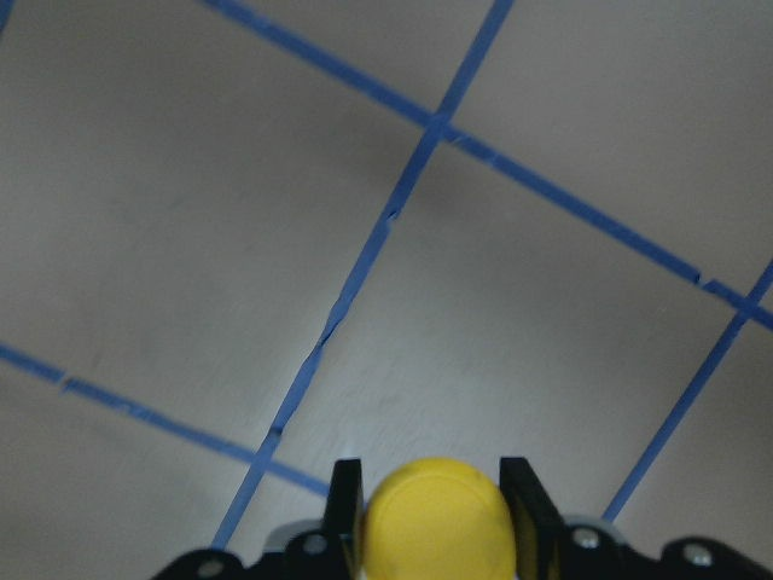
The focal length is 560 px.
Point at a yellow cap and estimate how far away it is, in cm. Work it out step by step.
Position in the image: (439, 525)
Endpoints: (365, 518), (510, 518)
Size in the image = 510 - 365 = 145 px
True size ≈ 3.5 cm
Distance from the camera = focal length × true size / size in the image = 560 × 3.5 / 145 = 13.5 cm
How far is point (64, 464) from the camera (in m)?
0.362
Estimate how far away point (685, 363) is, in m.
0.388
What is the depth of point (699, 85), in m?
0.343
